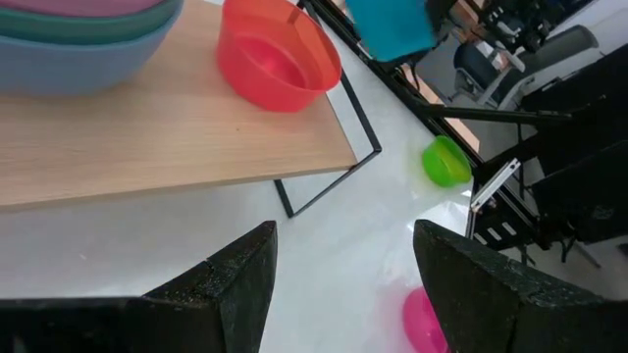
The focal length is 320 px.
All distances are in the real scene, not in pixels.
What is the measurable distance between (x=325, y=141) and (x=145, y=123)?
6.32 inches

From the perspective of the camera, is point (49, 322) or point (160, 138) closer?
point (49, 322)

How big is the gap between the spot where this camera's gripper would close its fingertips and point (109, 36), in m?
0.145

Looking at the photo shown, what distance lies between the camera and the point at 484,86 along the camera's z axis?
2.369m

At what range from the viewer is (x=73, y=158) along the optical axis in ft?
0.594

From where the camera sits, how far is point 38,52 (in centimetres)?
13.6

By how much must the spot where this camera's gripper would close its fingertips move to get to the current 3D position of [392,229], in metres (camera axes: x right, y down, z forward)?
(0.119, 0.066, 0.435)

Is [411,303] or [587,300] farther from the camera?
[411,303]

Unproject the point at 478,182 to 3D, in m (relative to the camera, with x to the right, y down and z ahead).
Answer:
(0.415, 0.007, 0.813)

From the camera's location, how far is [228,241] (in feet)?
1.213

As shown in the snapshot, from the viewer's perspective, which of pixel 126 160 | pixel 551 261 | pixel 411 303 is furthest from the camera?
pixel 551 261

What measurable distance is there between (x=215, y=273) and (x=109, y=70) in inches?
6.18

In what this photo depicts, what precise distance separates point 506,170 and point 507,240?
252 mm

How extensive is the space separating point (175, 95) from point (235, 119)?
0.158 feet

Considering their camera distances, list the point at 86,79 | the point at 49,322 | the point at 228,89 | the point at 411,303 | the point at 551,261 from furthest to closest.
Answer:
the point at 551,261 > the point at 411,303 > the point at 228,89 > the point at 86,79 > the point at 49,322

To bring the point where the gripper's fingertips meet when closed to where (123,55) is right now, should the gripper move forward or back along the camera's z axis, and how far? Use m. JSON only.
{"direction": "forward", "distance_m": 0.055}

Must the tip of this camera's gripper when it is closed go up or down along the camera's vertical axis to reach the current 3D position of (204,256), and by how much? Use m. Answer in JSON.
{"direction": "down", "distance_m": 0.065}

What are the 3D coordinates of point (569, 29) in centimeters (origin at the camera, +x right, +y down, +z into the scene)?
(172.6, -102.6, 214.5)

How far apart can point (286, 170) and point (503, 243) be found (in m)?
0.860

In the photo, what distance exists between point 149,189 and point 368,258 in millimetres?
357

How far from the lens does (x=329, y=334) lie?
38.8cm

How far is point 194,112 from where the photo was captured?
24.3 centimetres

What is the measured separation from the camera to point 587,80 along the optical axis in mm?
3560

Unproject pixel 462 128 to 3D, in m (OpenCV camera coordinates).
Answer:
(0.413, -0.145, 0.895)

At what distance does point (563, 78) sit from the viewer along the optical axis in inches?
148.64

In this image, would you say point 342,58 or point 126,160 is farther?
point 342,58

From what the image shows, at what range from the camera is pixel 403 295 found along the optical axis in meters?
0.491
